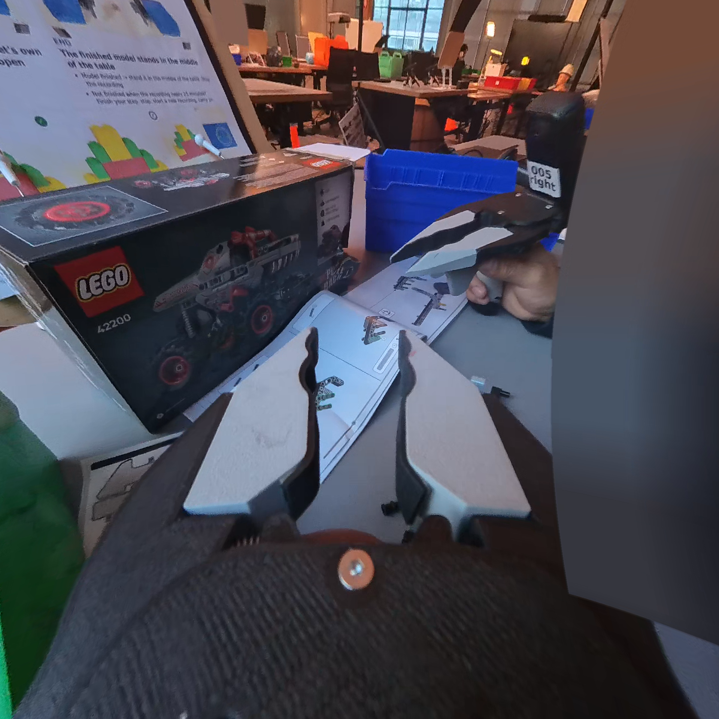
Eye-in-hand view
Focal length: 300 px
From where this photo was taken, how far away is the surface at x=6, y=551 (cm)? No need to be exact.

10

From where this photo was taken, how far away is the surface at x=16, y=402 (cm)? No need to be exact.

24

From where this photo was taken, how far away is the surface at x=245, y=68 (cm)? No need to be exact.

345

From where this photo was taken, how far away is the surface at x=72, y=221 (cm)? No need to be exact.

16

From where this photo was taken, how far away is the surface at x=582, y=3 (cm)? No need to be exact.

451

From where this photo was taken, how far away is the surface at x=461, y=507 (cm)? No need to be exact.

6

